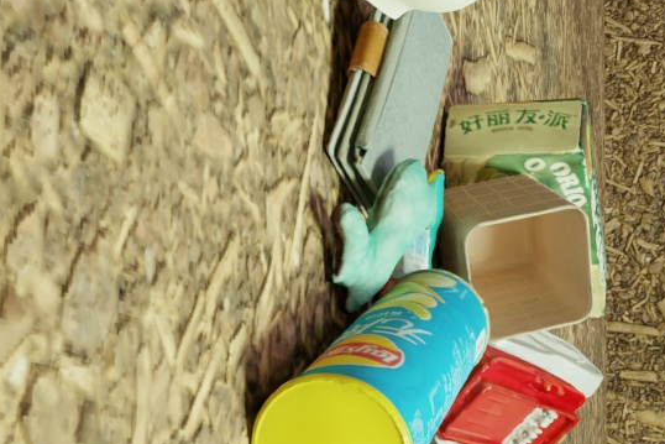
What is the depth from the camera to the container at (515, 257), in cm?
83.3
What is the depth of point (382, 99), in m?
0.63
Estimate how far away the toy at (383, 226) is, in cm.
61.2
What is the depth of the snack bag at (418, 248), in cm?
70.5
